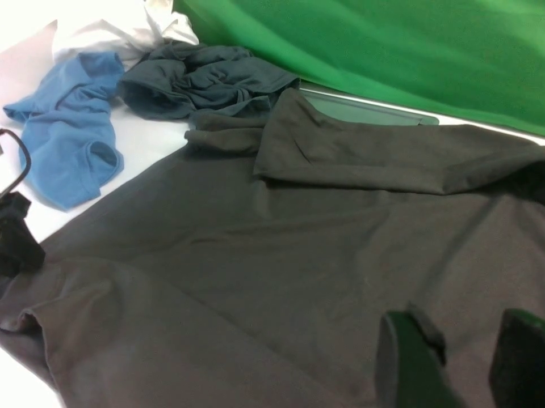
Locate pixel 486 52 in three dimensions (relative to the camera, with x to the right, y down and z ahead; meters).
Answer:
(0.243, -0.172, 0.595)

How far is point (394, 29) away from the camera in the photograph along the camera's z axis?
64.1 centimetres

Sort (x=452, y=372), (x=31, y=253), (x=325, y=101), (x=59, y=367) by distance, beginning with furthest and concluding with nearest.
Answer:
1. (x=325, y=101)
2. (x=31, y=253)
3. (x=59, y=367)
4. (x=452, y=372)

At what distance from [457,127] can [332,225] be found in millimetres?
218

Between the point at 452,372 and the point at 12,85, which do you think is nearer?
the point at 452,372

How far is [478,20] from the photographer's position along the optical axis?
1.897 feet

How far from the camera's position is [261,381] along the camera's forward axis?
435 mm

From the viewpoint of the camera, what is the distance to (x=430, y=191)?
571mm

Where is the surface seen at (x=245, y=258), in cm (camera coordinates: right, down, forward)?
(-2.8, 5.8, 53.8)

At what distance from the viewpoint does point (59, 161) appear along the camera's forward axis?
0.662 meters

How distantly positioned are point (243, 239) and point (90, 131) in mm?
297

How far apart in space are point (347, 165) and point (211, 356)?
27.4 cm

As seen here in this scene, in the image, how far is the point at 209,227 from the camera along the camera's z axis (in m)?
0.575

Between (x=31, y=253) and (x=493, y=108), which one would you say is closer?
(x=31, y=253)

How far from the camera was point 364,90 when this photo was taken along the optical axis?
0.714m

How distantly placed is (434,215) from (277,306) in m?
0.195

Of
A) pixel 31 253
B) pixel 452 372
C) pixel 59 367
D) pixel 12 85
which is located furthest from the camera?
pixel 12 85

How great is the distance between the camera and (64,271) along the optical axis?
56.0cm

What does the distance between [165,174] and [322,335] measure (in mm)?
310

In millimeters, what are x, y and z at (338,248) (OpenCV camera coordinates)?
(68, 46, 531)

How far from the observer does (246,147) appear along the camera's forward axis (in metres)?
0.659

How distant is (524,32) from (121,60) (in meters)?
0.547
